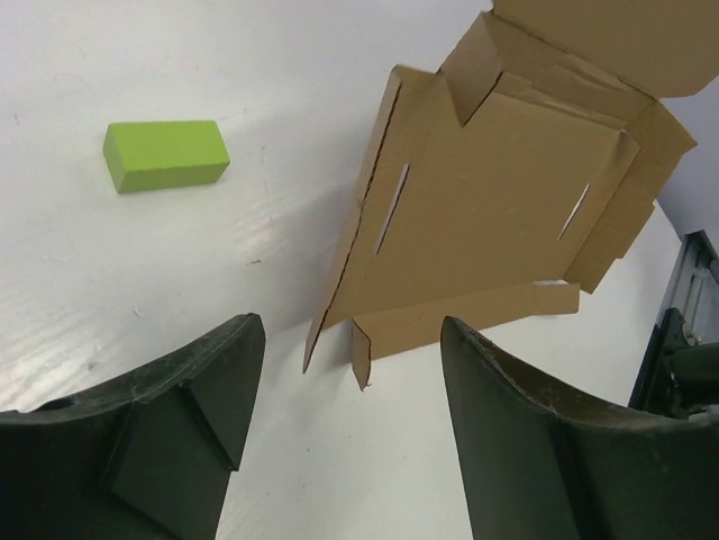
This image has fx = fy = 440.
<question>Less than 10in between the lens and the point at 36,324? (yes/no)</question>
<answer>Yes.</answer>
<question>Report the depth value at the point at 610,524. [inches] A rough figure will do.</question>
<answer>Looks like 2in.</answer>
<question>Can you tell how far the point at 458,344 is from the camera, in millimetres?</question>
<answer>121mm or so.</answer>
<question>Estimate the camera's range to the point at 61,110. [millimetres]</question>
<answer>Somewhere near 206mm.</answer>
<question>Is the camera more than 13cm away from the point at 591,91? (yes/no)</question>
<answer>Yes.</answer>
